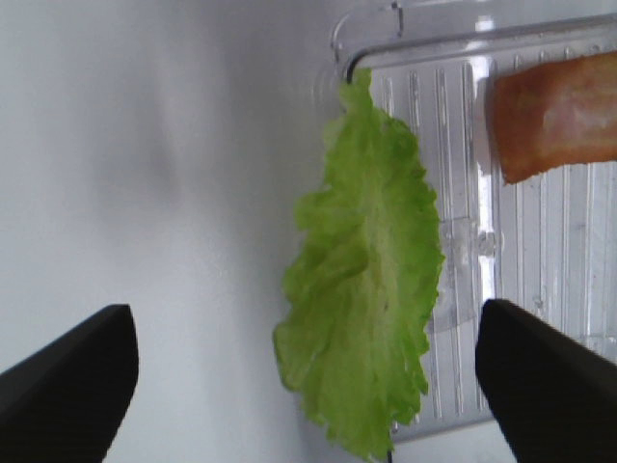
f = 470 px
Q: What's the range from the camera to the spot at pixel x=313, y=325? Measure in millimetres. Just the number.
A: 121
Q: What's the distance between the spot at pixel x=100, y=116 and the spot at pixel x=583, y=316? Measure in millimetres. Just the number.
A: 230
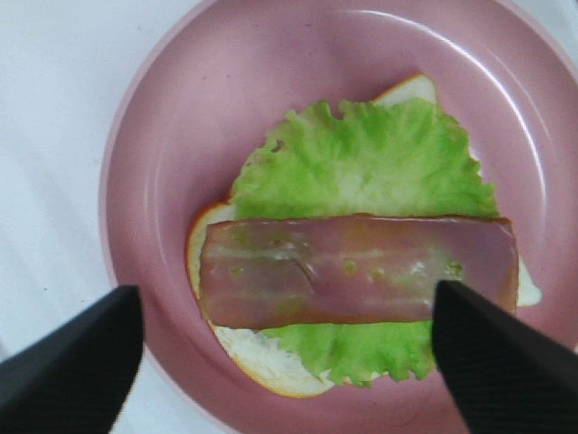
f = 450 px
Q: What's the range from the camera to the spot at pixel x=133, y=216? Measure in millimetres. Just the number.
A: 196
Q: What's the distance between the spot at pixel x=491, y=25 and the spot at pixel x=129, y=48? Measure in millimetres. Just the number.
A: 157
